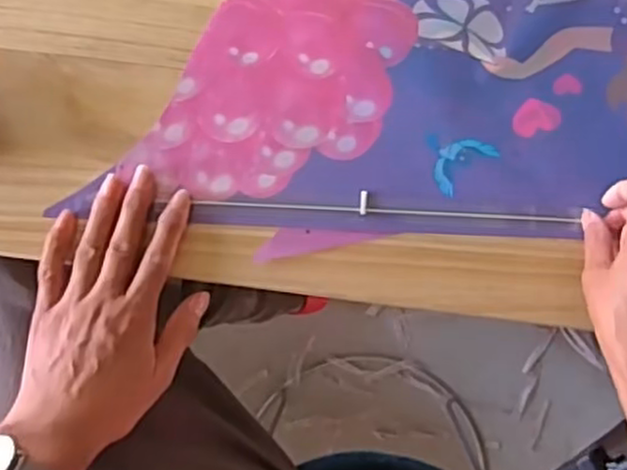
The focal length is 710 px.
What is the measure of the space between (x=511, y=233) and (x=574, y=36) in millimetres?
166

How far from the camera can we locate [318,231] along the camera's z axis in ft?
1.77

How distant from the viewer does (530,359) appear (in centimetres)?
106.9

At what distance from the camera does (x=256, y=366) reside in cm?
108.3

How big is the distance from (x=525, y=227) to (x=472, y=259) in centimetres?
4.7

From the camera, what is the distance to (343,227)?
1.771 ft

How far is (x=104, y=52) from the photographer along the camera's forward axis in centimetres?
55.1

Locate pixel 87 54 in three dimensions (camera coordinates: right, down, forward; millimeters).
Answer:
(-165, -136, 550)

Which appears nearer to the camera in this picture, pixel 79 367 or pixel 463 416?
pixel 79 367

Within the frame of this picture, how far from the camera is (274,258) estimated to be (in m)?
0.53

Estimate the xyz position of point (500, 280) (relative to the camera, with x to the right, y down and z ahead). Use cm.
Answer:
(14.2, 3.4, 53.0)

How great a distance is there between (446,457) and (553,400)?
0.598 feet

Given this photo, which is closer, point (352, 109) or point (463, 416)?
point (352, 109)

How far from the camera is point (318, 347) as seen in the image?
42.54 inches

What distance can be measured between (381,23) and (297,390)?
0.67m

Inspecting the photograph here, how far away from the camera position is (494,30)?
53.3 centimetres

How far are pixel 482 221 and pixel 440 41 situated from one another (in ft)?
0.47

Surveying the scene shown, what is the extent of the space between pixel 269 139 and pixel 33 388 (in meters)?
0.23

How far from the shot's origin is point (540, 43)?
1.744ft

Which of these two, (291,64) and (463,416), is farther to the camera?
(463,416)

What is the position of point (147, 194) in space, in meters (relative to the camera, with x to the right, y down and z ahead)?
(-0.116, -0.031, 0.535)
